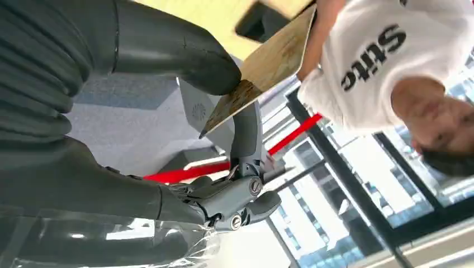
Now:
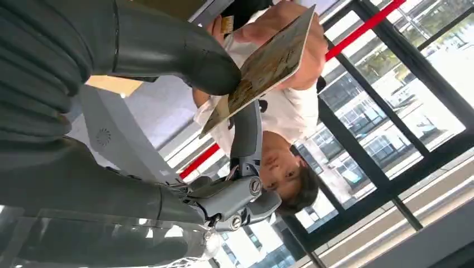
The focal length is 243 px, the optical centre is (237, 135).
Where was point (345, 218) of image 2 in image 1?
[441, 217]
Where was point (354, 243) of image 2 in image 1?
[456, 246]
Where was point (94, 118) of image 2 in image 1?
[190, 93]
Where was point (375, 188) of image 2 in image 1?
out of view
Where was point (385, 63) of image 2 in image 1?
out of view
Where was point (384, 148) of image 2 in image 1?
out of view
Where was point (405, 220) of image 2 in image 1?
out of view
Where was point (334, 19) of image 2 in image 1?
out of view
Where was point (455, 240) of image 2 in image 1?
out of view
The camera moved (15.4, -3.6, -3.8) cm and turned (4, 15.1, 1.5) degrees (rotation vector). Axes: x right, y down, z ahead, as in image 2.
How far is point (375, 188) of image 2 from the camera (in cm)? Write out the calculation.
Same point in image 1: out of view, so can't triangulate
Estimated depth ≈ 299.5 cm
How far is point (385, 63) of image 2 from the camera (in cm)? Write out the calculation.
Same point in image 1: out of view, so can't triangulate
Estimated depth ≈ 300.5 cm
